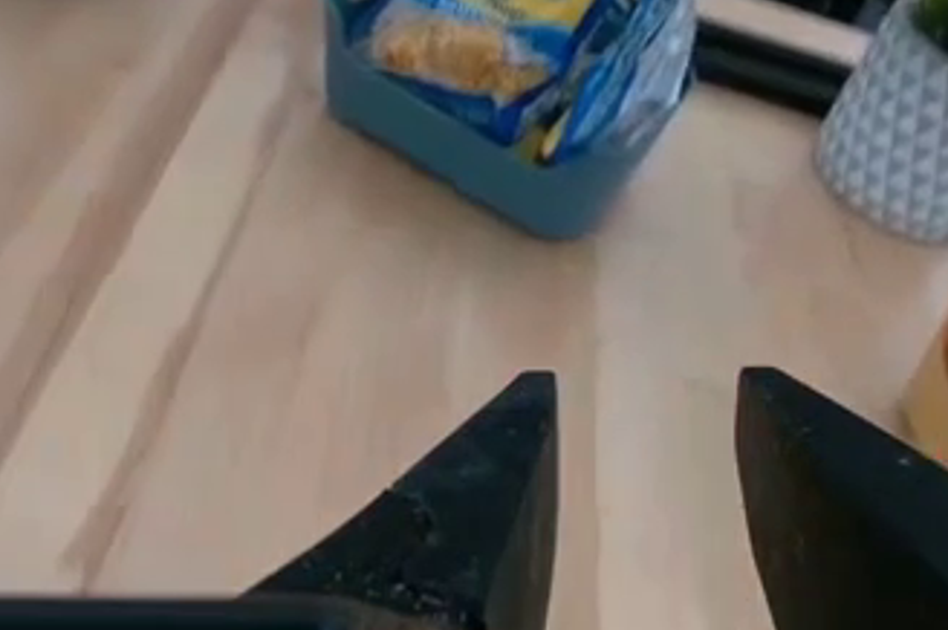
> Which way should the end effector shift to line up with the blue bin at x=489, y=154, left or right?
left
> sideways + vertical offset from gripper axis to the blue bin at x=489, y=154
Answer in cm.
left 4.5 cm / down 7.3 cm
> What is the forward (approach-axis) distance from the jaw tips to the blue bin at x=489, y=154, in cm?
38.4 cm
